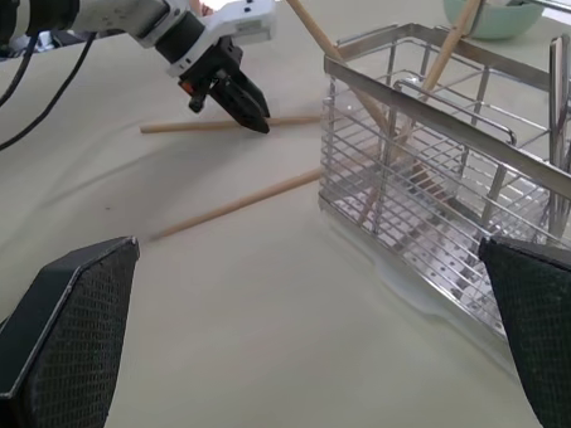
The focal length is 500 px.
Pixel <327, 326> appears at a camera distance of 33.5 cm.
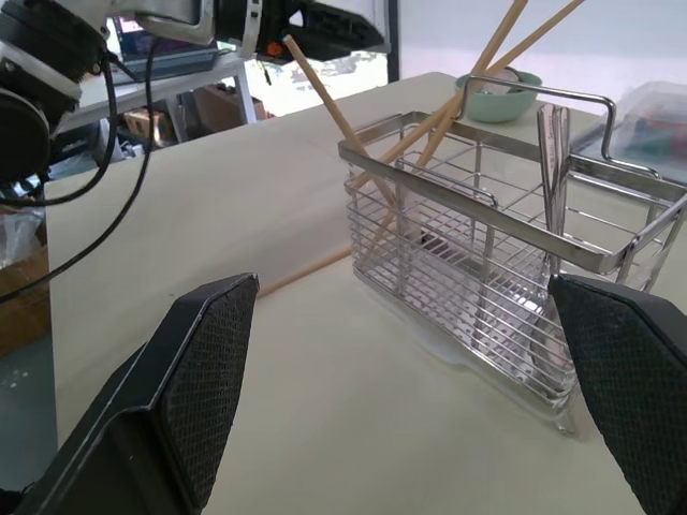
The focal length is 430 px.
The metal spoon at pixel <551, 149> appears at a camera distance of 23.6 cm.
